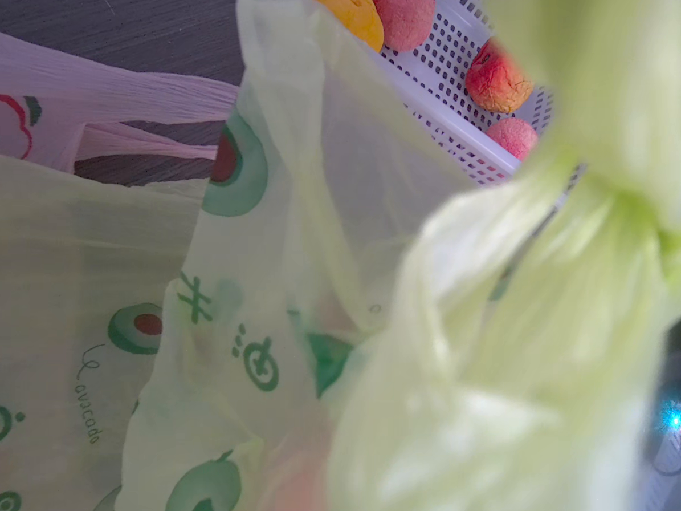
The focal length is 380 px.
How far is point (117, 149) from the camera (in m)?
0.235
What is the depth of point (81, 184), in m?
0.202
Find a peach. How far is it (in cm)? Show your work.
Position in the image: (499, 87)
Edges: (474, 59), (518, 107)
Size in the image = √((518 - 474)² + (107 - 59)²) = 65 px
True size ≈ 6.4 cm
Depth = focal length × true size / size in the image = 380 × 6.4 / 65 = 37.4 cm
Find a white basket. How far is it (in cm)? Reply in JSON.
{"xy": [427, 73], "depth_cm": 39.5}
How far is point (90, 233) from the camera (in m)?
0.204
